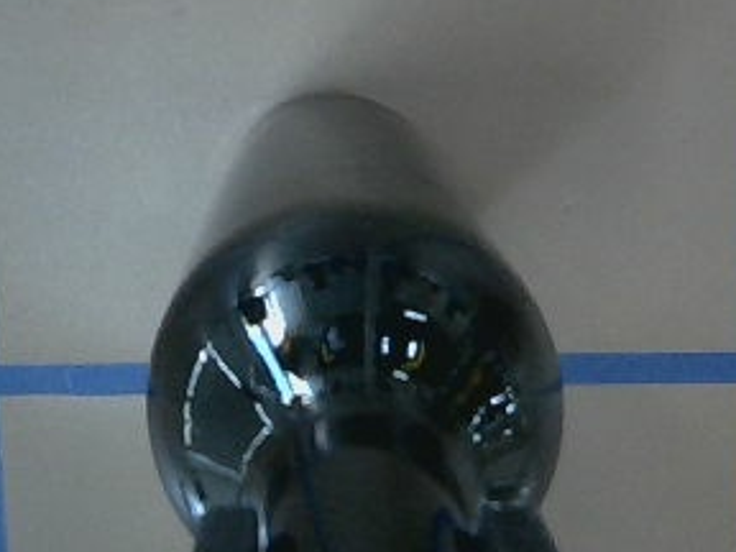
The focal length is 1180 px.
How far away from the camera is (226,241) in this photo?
0.694 feet

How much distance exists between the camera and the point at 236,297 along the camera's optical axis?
0.200m

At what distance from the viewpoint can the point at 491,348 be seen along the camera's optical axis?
0.657 ft

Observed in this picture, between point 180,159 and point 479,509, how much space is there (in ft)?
0.676

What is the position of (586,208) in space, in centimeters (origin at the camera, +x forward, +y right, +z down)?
(35.5, 6.5, -2.0)

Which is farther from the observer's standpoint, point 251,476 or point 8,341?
point 8,341

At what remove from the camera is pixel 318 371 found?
0.190m

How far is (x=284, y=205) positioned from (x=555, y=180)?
0.503 feet

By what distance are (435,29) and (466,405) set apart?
0.170 m

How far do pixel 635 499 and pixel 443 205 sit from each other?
182 millimetres

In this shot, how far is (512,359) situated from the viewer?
203 mm

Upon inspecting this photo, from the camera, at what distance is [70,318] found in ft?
1.190

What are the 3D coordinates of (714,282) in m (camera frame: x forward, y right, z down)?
(0.362, 0.103, 0.001)

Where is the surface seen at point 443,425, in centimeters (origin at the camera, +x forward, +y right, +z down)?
(18.9, 1.2, 2.3)

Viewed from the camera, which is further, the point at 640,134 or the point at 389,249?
the point at 640,134

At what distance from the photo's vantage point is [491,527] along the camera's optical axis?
0.150 m

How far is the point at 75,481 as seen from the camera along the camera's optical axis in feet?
1.244

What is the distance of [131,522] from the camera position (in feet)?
1.259

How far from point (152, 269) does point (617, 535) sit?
167 millimetres

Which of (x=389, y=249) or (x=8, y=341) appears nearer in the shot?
(x=389, y=249)

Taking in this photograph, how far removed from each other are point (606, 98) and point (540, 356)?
0.156 meters
